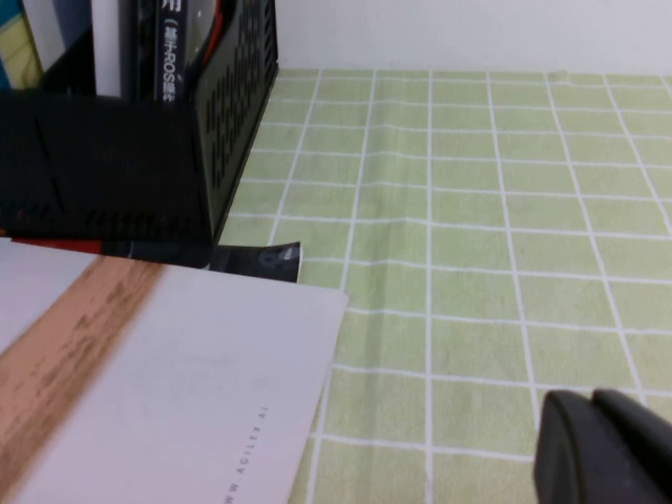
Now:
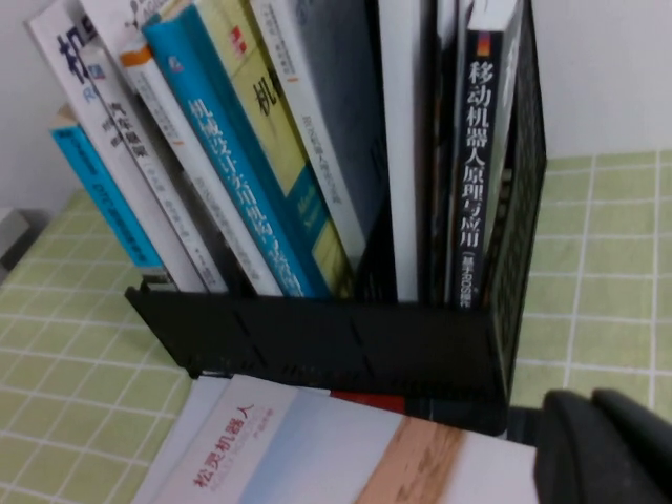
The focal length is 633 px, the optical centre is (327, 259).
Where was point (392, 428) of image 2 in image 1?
[82, 266]
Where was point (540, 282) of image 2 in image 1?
[260, 156]
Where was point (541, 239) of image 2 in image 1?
[266, 125]
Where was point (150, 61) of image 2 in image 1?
out of view
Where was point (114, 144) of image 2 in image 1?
out of view
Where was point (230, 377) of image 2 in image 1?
out of view
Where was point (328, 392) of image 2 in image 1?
[9, 239]
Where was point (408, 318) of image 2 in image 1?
[105, 112]
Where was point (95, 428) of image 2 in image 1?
out of view
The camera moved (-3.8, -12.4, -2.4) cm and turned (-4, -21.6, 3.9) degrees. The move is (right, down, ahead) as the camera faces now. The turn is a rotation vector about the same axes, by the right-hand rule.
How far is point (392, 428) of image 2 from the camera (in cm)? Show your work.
In image 1: (82, 266)
Lens distortion: small
Without the rotation = (82, 266) rotated by (4, 21.6, -3.9) degrees = (331, 230)
Parallax in y = 230 − 428 = -198 px
Pixels from centre = 230 − 259 = -29 px
Depth = (focal length × move down − pixels from centre × move ahead) ÷ parallax = (633 × (-12.4) − (-29) × (-2.4)) ÷ (-198) = (-7849.2 − 69.6) ÷ (-198) = -7918.8 ÷ (-198) = 40.0 cm
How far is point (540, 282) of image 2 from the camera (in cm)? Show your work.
In image 1: (260, 156)
Lens distortion: small
Without the rotation = (260, 156) rotated by (4, 21.6, -3.9) degrees = (495, 102)
Parallax in y = 102 − 282 = -180 px
Pixels from centre = 102 − 259 = -157 px
Depth = (focal length × move down − pixels from centre × move ahead) ÷ parallax = (633 × (-12.4) − (-157) × (-2.4)) ÷ (-180) = (-7849.2 − 376.8) ÷ (-180) = -8226 ÷ (-180) = 45.7 cm
